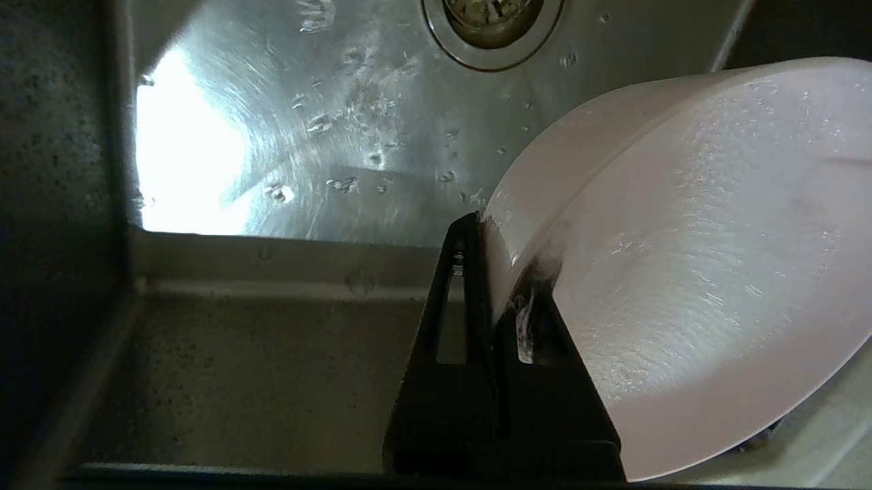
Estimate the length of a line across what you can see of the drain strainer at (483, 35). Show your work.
Real size ≈ 9.3 cm
Edges: (433, 35), (548, 35)
Size in the image = 548 - 433 = 115 px
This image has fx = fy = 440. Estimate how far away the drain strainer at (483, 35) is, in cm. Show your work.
Depth = focal length · real size / size in the image = 440 · 9.3 / 115 = 35.6 cm
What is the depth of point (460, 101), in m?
0.358
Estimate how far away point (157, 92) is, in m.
0.293
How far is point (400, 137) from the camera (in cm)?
35.7
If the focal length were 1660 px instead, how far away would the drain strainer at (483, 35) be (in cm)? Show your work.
Depth = focal length · real size / size in the image = 1660 · 9.3 / 115 = 134.2 cm
